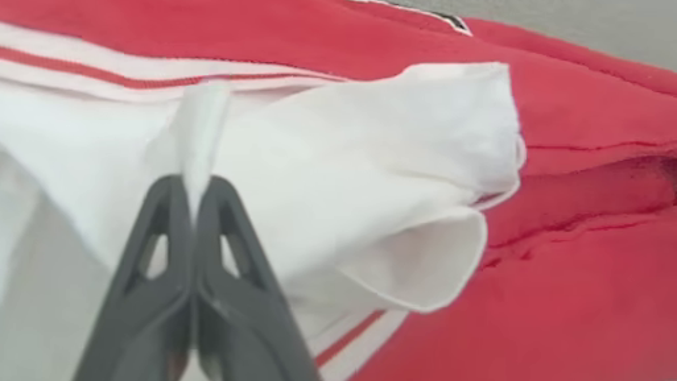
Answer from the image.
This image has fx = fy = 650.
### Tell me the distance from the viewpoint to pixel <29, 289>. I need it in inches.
It's 5.3 in away.

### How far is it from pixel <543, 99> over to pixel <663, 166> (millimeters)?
roughly 107 mm

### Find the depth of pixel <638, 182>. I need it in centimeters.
33.5 cm or so.

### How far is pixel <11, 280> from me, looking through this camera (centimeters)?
I'd estimate 13.4 cm.

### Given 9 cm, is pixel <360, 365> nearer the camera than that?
No.

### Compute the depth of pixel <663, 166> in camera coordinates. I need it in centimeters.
It's 34.9 cm away.

